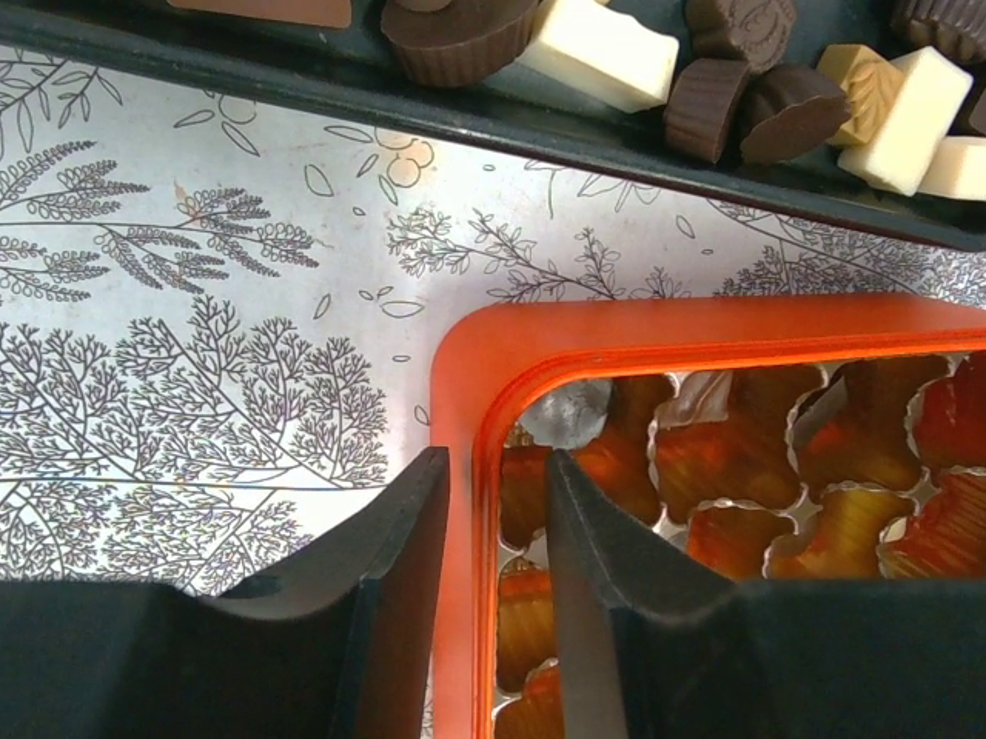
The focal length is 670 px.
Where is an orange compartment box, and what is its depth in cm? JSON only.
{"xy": [519, 350], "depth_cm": 15.0}
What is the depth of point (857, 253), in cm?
21.8
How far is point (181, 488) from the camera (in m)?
0.177
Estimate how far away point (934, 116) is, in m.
0.188
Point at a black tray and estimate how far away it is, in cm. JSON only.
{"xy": [301, 68], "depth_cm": 14.0}
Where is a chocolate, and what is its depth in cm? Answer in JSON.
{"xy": [732, 42], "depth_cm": 16.7}
